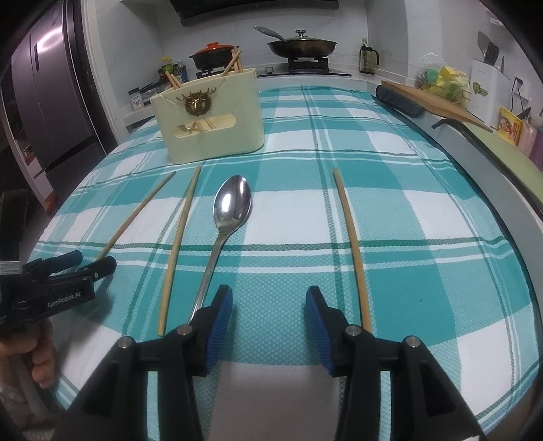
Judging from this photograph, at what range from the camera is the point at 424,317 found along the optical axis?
11.3 cm

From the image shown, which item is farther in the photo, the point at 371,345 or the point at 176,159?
the point at 176,159

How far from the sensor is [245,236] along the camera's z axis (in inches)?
7.42

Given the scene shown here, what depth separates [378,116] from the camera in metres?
0.389

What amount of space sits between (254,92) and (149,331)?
0.304 m

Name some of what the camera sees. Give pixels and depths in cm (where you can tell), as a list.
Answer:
- spoon (227, 217): 19.2 cm
- cutting board (431, 98)
- cloth-covered table (390, 142): 28.7 cm
- fridge (44, 102)

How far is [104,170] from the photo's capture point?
38.4 centimetres

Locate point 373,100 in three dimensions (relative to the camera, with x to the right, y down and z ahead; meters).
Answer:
(0.342, -0.436, 0.508)

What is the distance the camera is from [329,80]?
1.839 feet

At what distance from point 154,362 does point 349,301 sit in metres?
0.127

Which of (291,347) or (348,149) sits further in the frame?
(348,149)

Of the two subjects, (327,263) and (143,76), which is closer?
(327,263)

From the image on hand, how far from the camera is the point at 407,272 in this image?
0.463 feet

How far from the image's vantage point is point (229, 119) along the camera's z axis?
0.262m

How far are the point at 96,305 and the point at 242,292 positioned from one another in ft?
0.515

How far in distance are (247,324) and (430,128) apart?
45.1 centimetres

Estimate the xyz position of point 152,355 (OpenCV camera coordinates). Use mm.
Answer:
(-46, 48, 63)

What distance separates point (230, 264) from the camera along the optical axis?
0.557 ft
